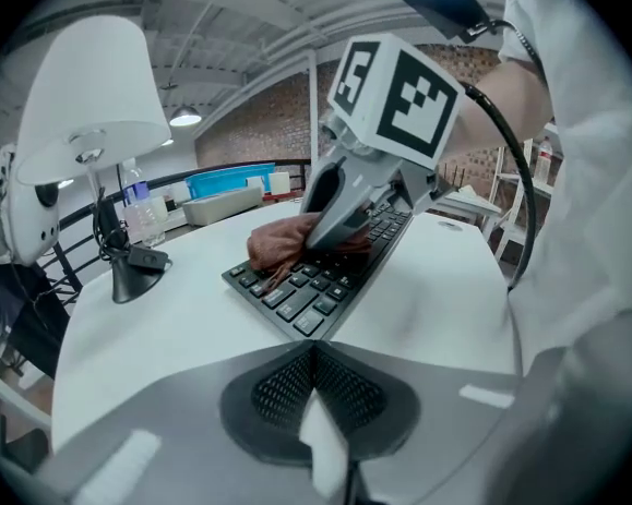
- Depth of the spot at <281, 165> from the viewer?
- About 189.6 cm
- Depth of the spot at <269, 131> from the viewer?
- About 252.6 cm
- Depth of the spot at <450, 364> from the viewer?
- About 8.7 cm
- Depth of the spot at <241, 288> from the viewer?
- About 14.5 cm
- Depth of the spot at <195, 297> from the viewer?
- About 15.9 cm
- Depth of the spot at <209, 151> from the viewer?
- About 390.5 cm
